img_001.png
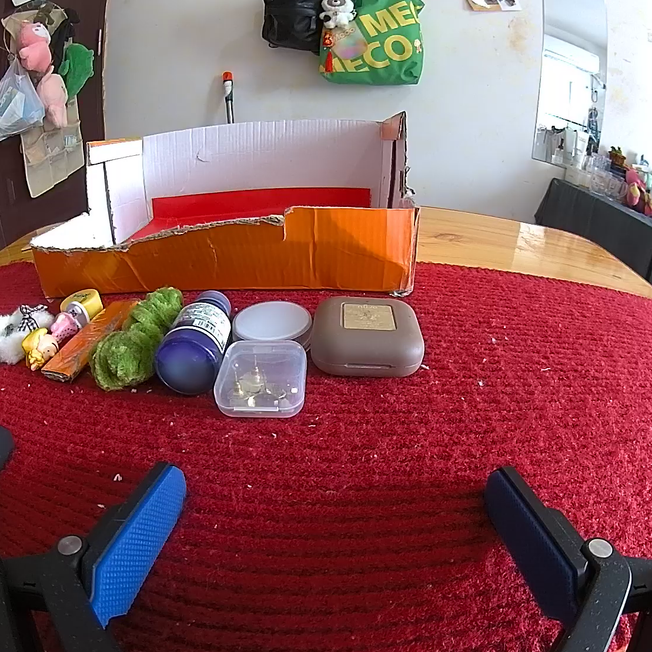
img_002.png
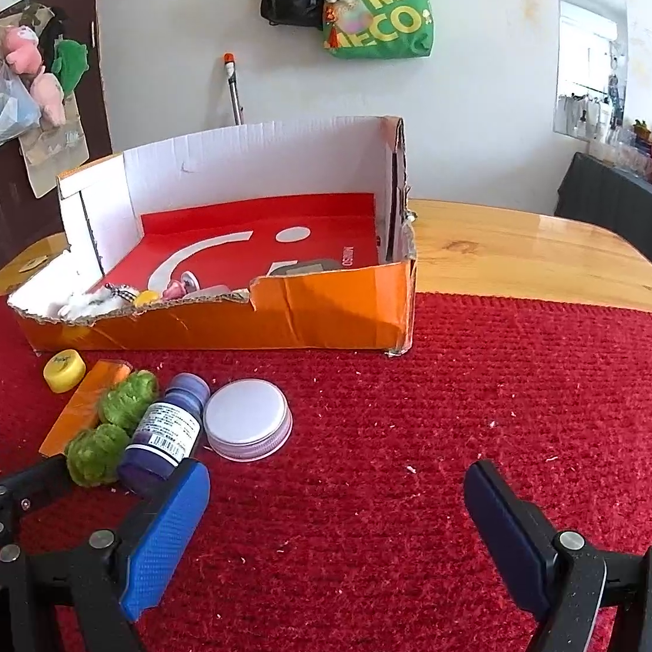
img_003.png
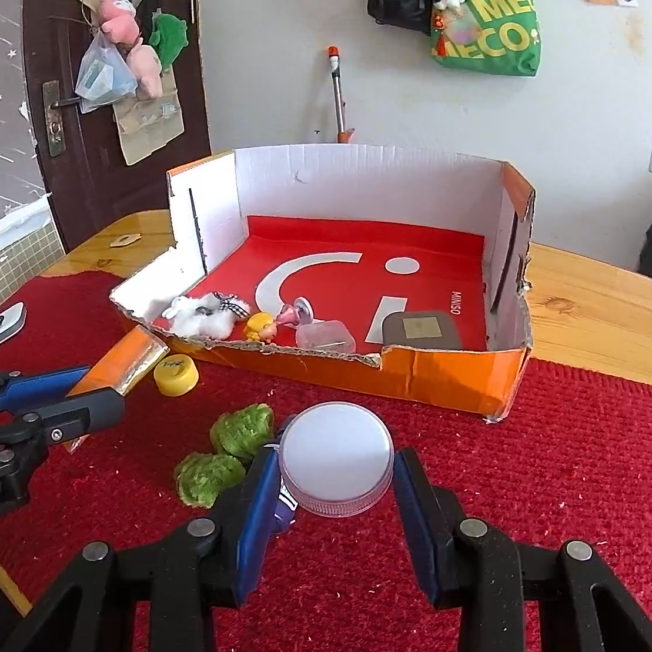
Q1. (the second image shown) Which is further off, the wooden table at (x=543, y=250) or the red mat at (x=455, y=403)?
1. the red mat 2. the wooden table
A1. 2. the wooden table

